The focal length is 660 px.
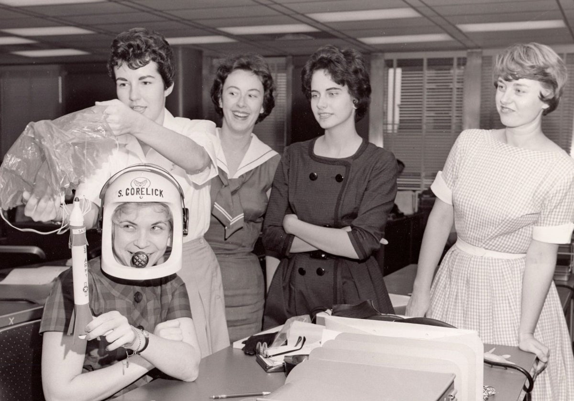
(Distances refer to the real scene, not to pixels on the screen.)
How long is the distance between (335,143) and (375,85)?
6.23 meters

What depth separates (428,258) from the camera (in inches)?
81.2

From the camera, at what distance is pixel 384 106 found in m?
8.34

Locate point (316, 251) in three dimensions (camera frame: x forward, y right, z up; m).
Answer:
(2.20, 0.10, -0.17)

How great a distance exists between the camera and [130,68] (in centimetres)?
188

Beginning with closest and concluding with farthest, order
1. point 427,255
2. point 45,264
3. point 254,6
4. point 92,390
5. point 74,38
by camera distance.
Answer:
point 92,390, point 427,255, point 45,264, point 254,6, point 74,38

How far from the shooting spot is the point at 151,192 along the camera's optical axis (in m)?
1.46

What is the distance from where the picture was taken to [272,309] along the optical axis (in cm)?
223

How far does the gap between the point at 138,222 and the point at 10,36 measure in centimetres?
654

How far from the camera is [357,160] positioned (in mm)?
2176

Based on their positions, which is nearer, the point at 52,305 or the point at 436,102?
the point at 52,305

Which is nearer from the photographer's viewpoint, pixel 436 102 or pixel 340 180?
pixel 340 180

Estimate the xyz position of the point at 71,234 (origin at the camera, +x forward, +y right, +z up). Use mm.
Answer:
(1226, -398, -62)

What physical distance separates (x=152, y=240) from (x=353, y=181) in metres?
0.85

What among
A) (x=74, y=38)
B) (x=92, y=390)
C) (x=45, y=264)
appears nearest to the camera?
(x=92, y=390)

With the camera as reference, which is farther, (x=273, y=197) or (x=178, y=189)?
(x=273, y=197)

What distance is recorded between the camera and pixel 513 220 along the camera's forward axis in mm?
1894

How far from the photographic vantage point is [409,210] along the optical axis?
732 cm

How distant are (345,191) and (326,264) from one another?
0.82 ft

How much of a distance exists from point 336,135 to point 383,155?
0.17 metres

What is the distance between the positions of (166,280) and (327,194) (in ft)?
2.42

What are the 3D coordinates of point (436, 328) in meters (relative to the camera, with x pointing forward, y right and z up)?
(1.32, 0.30, -0.26)

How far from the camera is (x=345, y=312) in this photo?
1.64m
